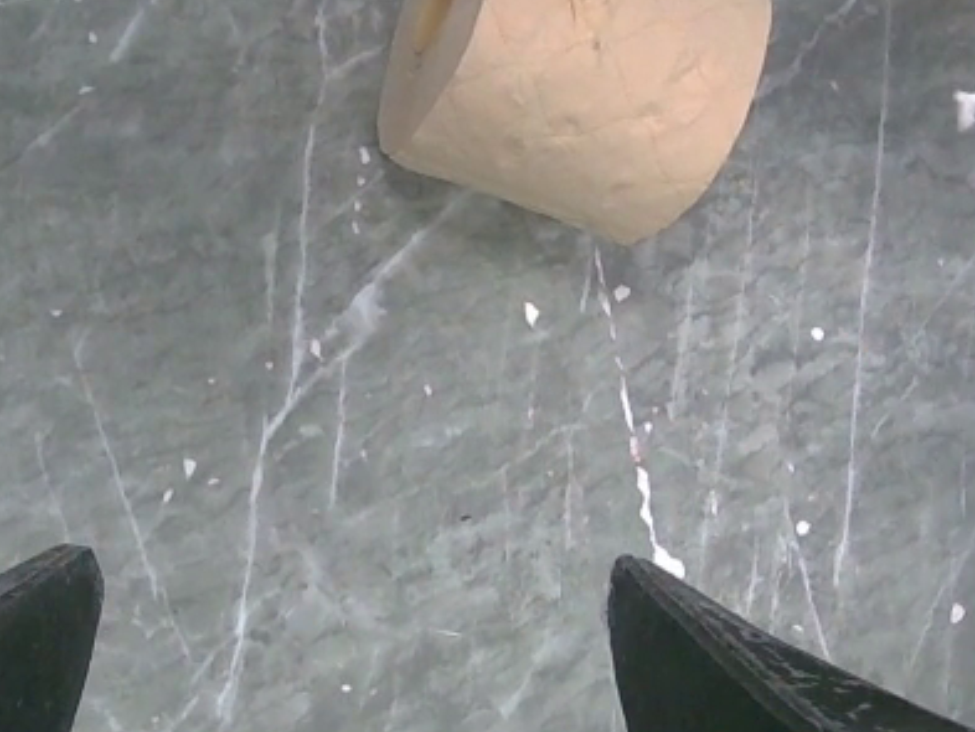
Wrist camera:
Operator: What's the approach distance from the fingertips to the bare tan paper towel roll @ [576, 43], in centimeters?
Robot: 22.9 cm
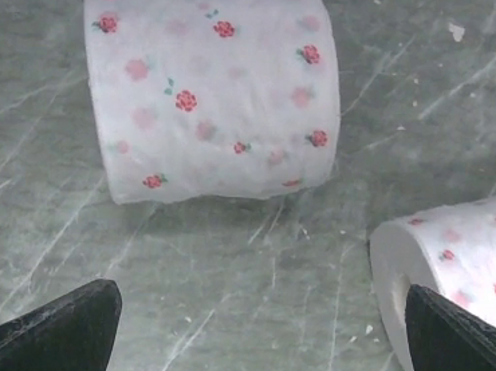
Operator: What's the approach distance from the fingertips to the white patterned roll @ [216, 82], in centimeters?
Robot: 12.3 cm
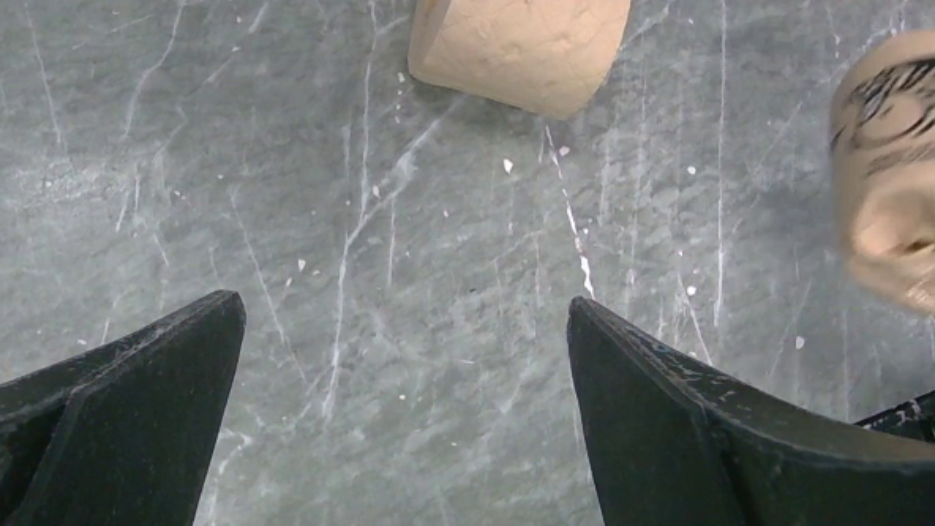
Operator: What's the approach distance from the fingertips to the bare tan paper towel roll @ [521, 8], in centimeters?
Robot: 24.1 cm
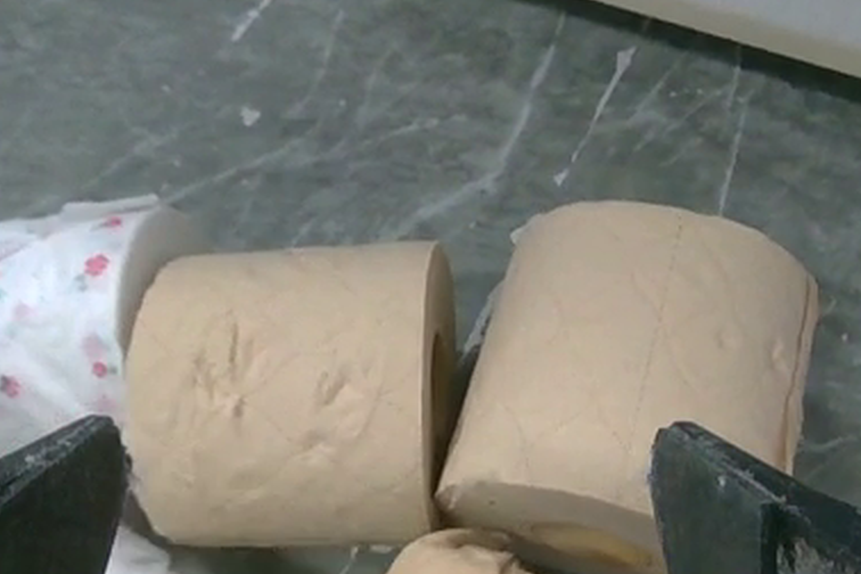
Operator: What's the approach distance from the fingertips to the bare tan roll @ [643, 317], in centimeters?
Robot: 10.3 cm
